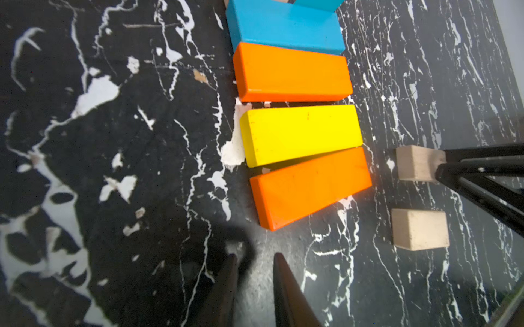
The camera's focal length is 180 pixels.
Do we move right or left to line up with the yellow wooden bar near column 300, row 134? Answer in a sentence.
With respect to the fingers, the yellow wooden bar near column 300, row 134 is located on the right.
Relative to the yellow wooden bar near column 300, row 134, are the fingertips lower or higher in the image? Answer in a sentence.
The fingertips are lower in the image.
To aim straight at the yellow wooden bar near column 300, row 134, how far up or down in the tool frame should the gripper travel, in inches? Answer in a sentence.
According to the wrist camera, the yellow wooden bar near column 300, row 134 sits relative to the claw's center line at 2.0 inches up.
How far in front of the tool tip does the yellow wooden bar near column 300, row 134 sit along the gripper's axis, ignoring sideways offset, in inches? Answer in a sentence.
Depth-wise, along the approach, the yellow wooden bar near column 300, row 134 lies in front of the fingers by 1.7 inches.
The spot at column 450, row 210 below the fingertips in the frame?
No.
